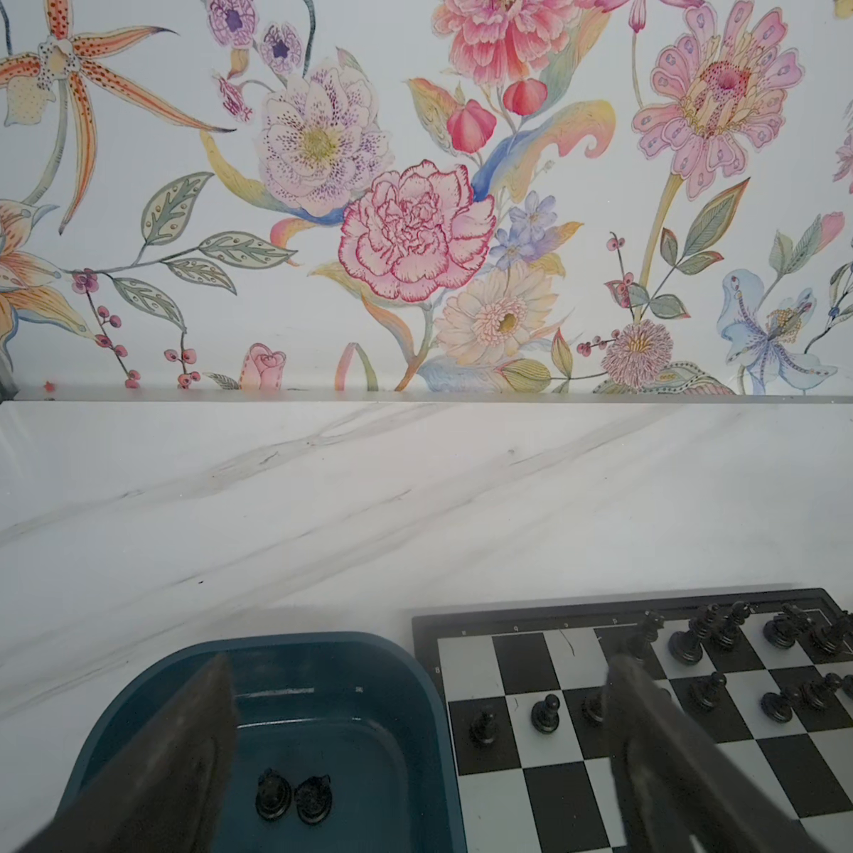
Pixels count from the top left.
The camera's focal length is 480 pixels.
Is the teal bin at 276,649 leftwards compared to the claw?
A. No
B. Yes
B
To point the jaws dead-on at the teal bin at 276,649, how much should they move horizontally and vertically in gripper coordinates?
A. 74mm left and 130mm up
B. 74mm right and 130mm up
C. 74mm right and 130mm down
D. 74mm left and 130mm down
D
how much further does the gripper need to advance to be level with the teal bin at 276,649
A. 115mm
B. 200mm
A
